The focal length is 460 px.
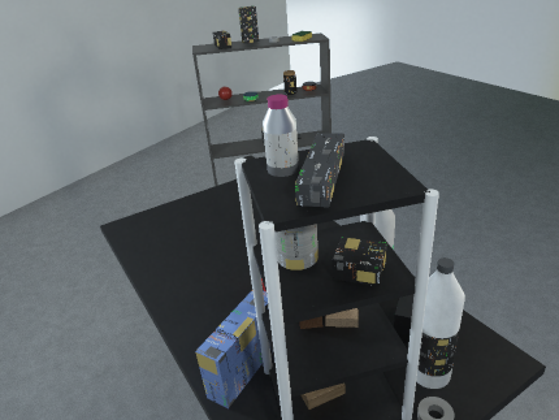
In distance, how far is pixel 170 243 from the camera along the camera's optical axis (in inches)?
60.41

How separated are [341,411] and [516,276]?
6.690 ft

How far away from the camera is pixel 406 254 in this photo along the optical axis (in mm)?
2822

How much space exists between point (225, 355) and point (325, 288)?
30.4cm

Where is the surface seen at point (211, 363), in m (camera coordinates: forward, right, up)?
(0.925, -0.136, -0.308)

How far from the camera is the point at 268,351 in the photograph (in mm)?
1017

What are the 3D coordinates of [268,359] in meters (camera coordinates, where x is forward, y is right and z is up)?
(1.028, -0.024, -0.336)

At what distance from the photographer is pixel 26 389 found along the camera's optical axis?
7.187ft

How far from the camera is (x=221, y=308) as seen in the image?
125.0 cm

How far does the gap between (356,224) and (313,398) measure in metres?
0.369

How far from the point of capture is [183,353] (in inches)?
44.43

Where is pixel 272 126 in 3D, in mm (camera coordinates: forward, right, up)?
(681, -10, 122)

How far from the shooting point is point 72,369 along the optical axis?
2267 mm

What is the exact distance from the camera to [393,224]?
44.51 inches

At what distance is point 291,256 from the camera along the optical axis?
77.3 cm

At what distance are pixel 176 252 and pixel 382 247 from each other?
887 millimetres
